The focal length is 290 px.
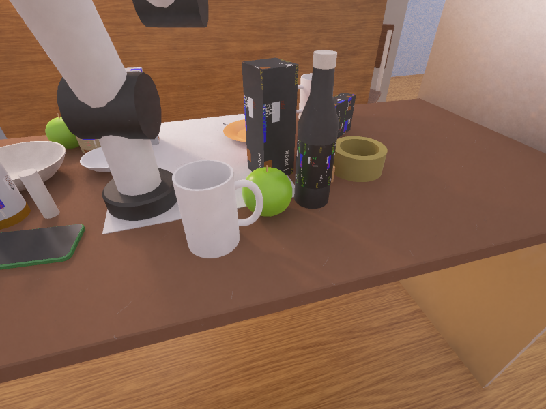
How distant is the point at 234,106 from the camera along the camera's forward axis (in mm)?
1150

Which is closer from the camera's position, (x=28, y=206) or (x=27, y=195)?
(x=28, y=206)

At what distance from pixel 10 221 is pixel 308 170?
1.537 feet

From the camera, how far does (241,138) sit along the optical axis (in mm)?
703

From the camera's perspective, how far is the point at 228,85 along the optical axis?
109.7cm

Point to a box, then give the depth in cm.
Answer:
(270, 112), 47.7 cm

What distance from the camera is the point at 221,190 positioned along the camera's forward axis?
34.4cm

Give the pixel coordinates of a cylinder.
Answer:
(39,193)

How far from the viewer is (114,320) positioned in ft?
1.063

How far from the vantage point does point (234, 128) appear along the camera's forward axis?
2.424 feet

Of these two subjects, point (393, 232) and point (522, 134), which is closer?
point (393, 232)

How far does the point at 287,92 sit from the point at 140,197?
0.289 metres

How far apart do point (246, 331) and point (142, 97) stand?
929mm

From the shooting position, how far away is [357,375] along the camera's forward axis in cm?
95.5

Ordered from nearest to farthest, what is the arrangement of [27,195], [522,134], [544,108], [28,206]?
[28,206], [27,195], [544,108], [522,134]

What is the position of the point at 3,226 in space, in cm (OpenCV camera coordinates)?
(-41.5, 3.4, 44.6)

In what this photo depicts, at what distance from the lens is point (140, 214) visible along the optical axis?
0.451 metres

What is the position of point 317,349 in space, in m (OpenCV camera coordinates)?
(0.158, 0.513, 1.026)

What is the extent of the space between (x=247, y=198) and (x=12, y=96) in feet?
3.286

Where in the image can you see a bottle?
(317, 135)
